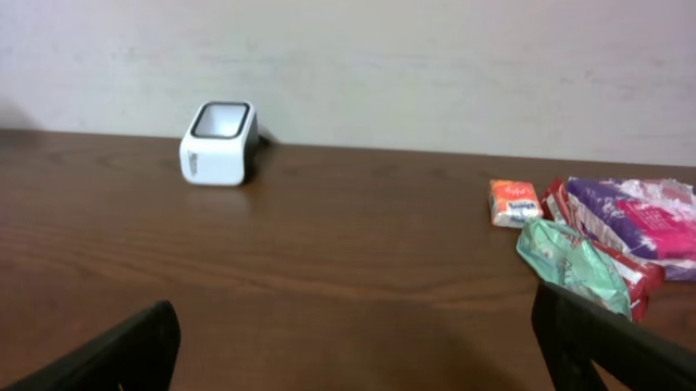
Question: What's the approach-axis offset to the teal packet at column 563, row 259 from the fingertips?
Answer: 20.8 centimeters

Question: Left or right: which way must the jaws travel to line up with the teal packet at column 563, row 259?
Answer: Right

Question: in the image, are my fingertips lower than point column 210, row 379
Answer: No

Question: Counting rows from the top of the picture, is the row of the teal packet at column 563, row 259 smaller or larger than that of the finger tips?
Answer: Smaller

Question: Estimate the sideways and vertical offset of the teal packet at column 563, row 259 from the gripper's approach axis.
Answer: Right 20.7 centimeters and down 12.4 centimeters

